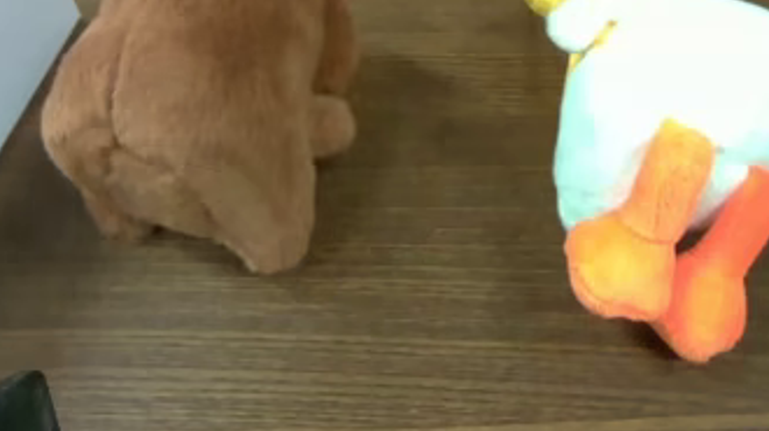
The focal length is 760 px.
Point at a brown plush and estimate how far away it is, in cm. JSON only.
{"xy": [194, 115], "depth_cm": 20.8}
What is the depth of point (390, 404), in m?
0.220
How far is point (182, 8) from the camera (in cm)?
21.6
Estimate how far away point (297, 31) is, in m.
0.235
